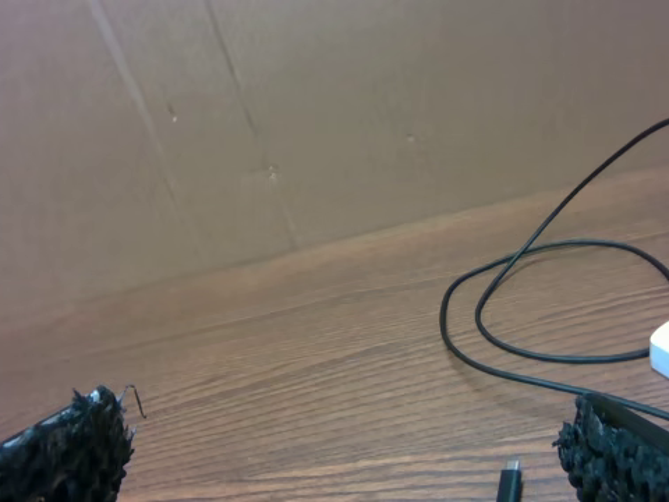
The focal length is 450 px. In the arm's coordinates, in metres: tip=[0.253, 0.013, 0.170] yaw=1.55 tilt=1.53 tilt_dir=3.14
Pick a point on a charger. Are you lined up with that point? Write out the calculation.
Charger: pixel (517, 254)
Going straight down, the gripper lands: below the picture
Gap right in the picture ≈ 0.116 m
Gap up in the picture ≈ 0.339 m
Picture right, in the arm's axes = (cos(yaw), sin(yaw)) = (cos(1.55), sin(1.55)) = (0.021, 1.000)
Picture up, in the arm's axes = (-sin(yaw), cos(yaw)) = (-1.000, 0.021)
Move = gap right × picture right + gap up × picture up = 0.116 × (0.021, 1.000) + 0.339 × (-1.000, 0.021) = (-0.337, 0.123) m
New position = tip + move = (0.253, 0.013) + (-0.337, 0.123) = (-0.084, 0.136) m
Distance to move = √((-0.337)² + 0.123²) = 0.359 m
Lined up (within 0.02 m)? 0.359 ≥ 0.02, so no
